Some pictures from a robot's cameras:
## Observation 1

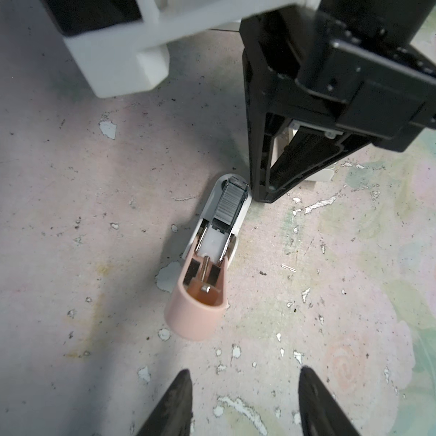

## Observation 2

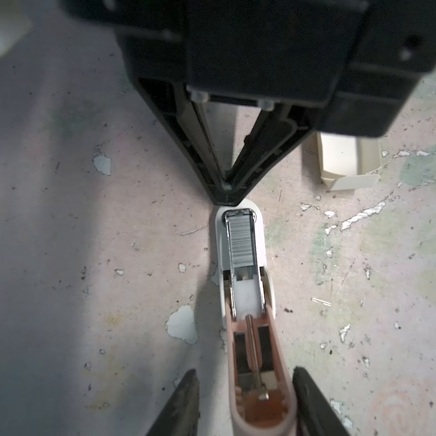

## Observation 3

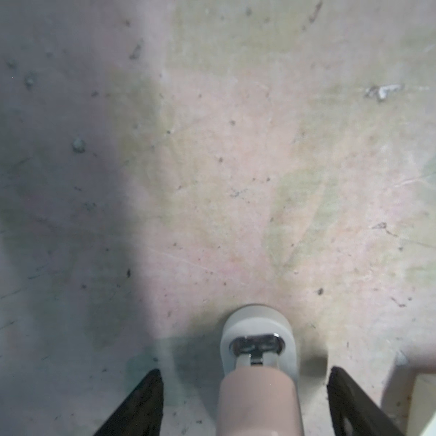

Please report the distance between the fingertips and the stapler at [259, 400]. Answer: About 25mm.
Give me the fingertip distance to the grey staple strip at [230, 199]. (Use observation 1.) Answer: About 105mm.
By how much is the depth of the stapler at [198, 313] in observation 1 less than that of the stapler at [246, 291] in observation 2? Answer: 40mm.
